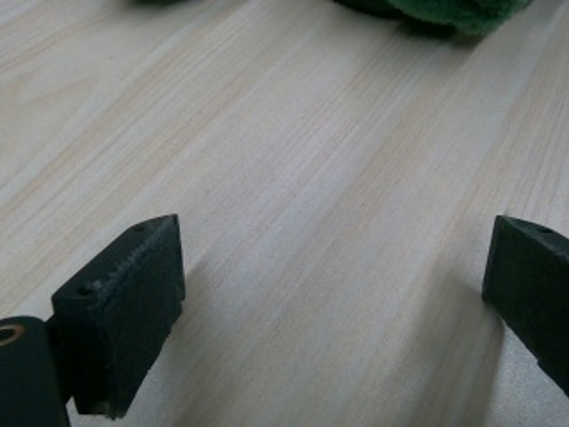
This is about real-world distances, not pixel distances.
The distance separating the spot at pixel (16, 228) and the spot at pixel (486, 324) is roughly 13 cm.
The distance separating the spot at pixel (160, 111) and the spot at pixel (489, 265) is roughly 11 cm.
The distance separating the spot at pixel (404, 61) and the spot at pixel (491, 290) is roughly 9 cm.
From the viewpoint of this photo, the spot at pixel (16, 228) is 12 cm away.
The camera sees the spot at pixel (491, 290) at a depth of 9 cm.
Along the camera's viewing axis, the spot at pixel (486, 324) is 10 cm out.
The spot at pixel (201, 20) appears at a camera distance of 16 cm.
